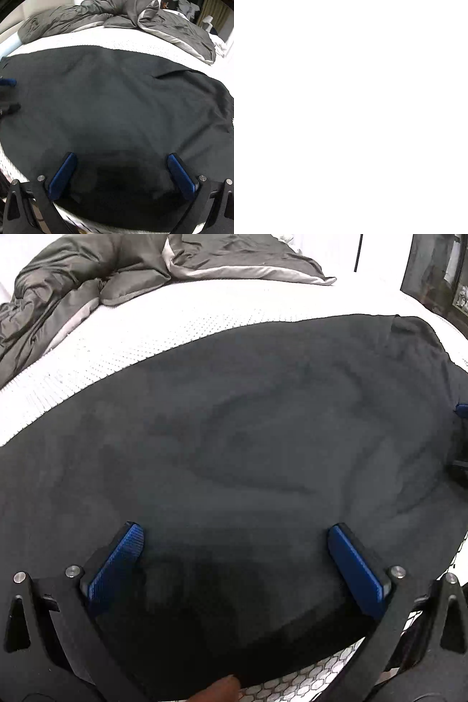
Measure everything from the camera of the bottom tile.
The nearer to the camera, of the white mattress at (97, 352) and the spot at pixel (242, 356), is the spot at pixel (242, 356).
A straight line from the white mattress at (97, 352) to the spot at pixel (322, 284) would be 58 cm long.
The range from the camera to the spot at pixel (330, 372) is 18 cm.
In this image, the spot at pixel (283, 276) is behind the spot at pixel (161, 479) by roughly 27 cm.
